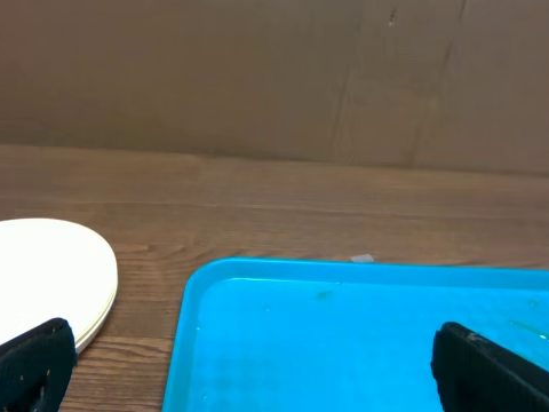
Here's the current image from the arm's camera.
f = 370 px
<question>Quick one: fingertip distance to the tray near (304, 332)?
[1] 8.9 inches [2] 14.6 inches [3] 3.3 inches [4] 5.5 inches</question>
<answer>[1]</answer>
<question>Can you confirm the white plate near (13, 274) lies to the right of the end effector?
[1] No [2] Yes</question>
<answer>[1]</answer>
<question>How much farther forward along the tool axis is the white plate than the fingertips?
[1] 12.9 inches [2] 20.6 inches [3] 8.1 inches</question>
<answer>[3]</answer>
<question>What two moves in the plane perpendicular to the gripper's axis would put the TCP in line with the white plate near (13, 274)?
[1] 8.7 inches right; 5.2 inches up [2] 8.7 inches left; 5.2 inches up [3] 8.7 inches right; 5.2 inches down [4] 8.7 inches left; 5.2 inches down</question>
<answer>[4]</answer>
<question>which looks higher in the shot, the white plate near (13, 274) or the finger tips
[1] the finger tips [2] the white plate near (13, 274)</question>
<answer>[2]</answer>
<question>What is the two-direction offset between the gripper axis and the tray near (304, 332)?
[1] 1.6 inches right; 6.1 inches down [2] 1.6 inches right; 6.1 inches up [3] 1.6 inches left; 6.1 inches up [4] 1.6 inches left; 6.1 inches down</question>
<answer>[1]</answer>
